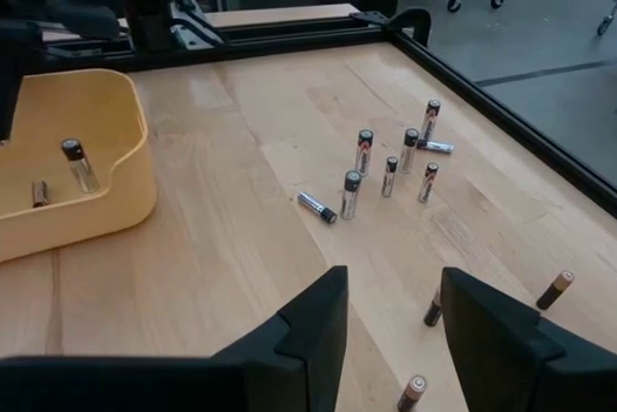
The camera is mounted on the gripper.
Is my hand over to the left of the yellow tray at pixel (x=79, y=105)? No
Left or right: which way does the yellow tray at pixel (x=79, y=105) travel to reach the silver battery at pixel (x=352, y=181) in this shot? Right
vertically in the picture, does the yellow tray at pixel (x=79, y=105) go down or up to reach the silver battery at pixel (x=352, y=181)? Down
